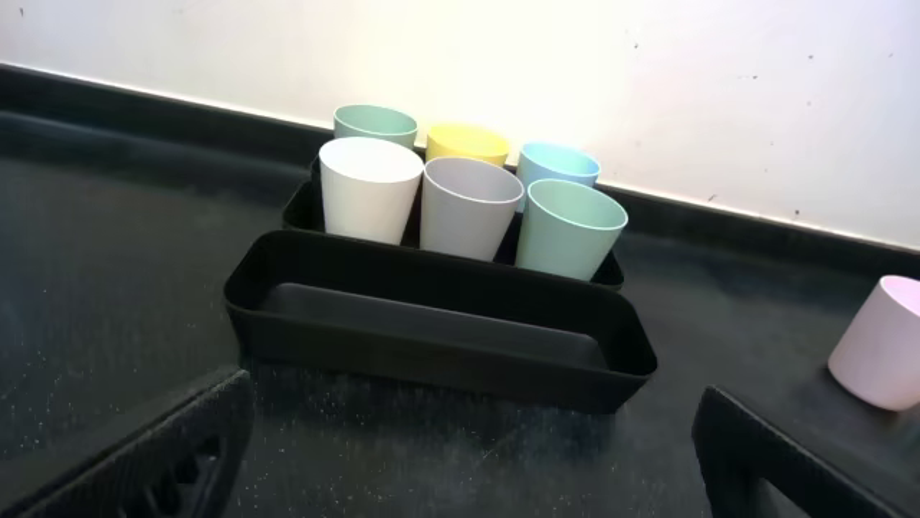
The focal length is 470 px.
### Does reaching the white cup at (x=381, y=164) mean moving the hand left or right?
From what I can see, left.

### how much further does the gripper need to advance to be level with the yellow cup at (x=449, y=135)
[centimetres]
38.0 cm forward.

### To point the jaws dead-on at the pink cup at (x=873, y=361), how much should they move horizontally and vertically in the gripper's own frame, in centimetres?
Move 30.3 cm to the right and 14.8 cm down.

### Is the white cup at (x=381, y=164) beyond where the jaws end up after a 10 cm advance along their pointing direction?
Yep

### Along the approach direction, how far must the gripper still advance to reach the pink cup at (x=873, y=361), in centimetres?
I'd say 22.5 cm.

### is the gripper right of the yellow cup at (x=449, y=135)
Yep

